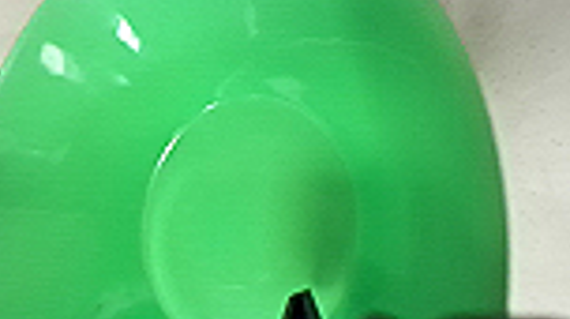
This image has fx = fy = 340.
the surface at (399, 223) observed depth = 124 millimeters
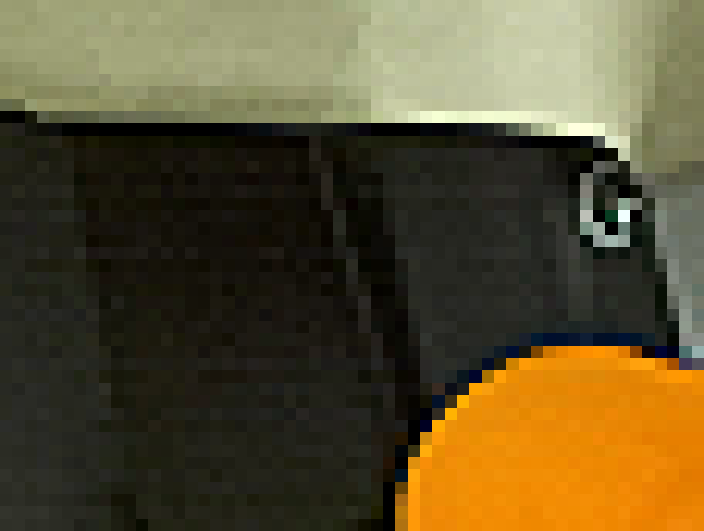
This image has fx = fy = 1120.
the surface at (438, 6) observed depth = 1097 millimeters
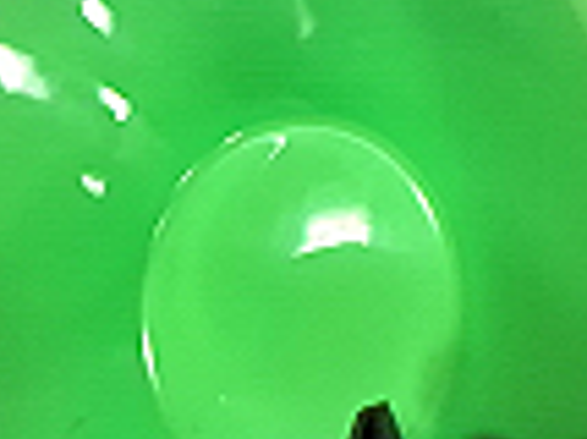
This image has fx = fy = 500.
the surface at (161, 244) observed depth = 207 millimeters
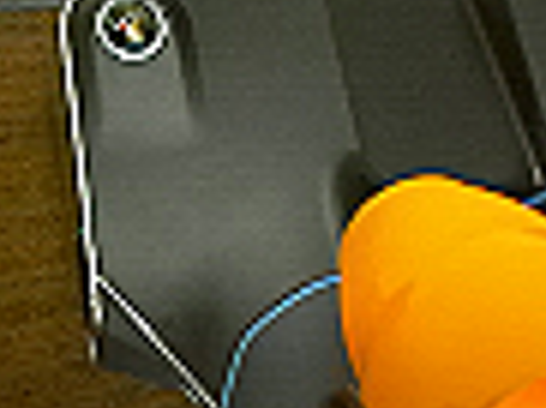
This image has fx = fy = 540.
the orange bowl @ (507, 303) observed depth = 121 millimeters
